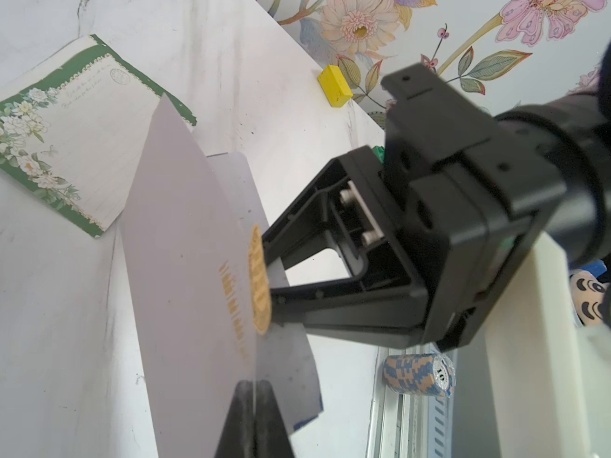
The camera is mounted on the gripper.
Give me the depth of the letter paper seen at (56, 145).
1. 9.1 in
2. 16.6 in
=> 1
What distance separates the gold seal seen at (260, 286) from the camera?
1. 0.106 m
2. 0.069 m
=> 1
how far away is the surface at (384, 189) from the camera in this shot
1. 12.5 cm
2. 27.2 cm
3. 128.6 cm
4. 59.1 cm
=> 1
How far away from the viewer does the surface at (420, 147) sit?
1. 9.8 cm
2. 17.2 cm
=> 1
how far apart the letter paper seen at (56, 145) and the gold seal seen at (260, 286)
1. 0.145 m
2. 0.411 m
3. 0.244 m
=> 3
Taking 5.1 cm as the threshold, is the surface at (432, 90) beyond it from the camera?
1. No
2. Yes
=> 2
